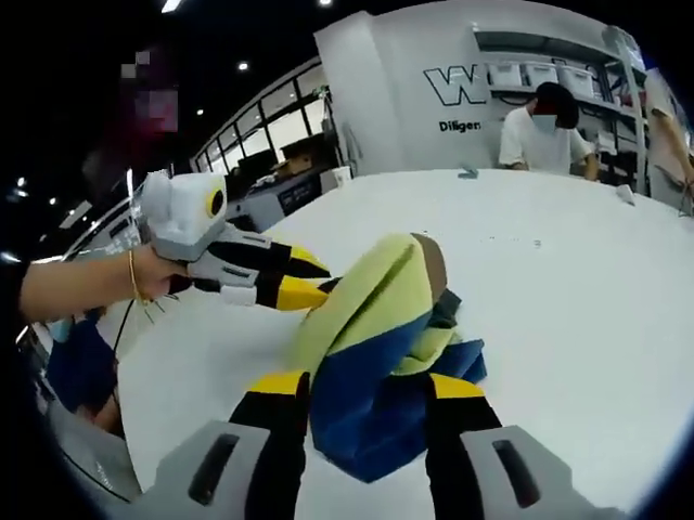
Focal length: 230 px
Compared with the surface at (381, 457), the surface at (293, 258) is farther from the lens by 8.6 cm.
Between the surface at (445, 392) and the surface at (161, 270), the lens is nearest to the surface at (445, 392).
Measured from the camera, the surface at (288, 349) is 30.6 cm away.
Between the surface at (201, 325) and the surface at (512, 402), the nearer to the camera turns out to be the surface at (512, 402).
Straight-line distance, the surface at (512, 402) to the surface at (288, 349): 29.4 cm.
